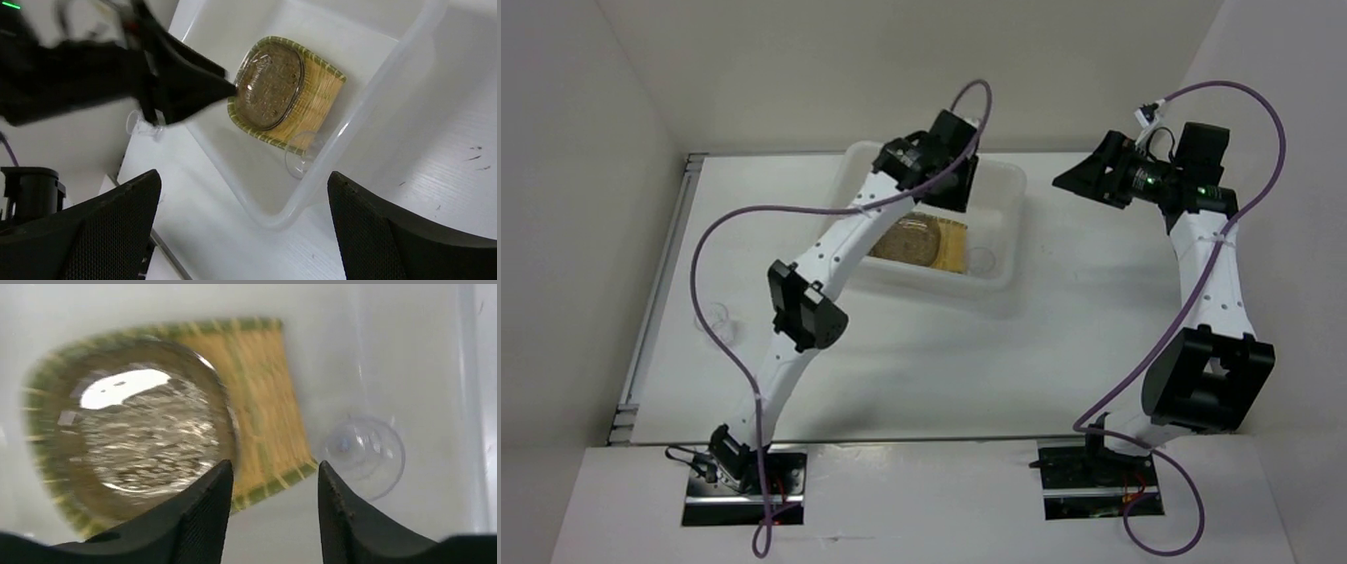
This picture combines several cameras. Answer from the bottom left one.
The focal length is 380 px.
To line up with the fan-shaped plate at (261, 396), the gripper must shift left.
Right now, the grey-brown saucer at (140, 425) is 19.6 centimeters from the gripper tips.
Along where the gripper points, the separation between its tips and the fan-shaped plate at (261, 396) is 13.3 centimeters.
